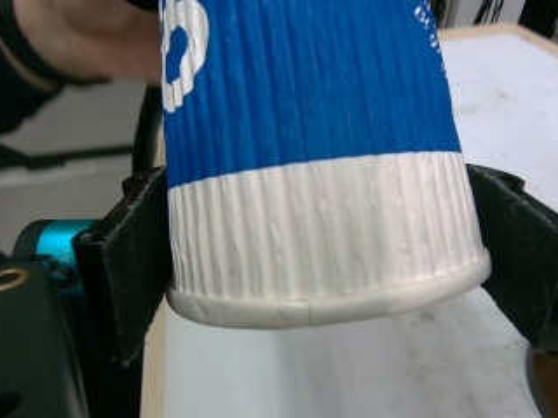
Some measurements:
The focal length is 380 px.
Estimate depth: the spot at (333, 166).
approx. 69 mm
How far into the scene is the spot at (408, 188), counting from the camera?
approx. 71 mm
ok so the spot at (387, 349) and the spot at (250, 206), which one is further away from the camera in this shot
the spot at (387, 349)
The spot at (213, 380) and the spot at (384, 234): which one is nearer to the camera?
the spot at (384, 234)
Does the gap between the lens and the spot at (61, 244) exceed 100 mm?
no
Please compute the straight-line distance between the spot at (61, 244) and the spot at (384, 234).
approx. 67 mm
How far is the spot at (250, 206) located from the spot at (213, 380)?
approx. 176 mm
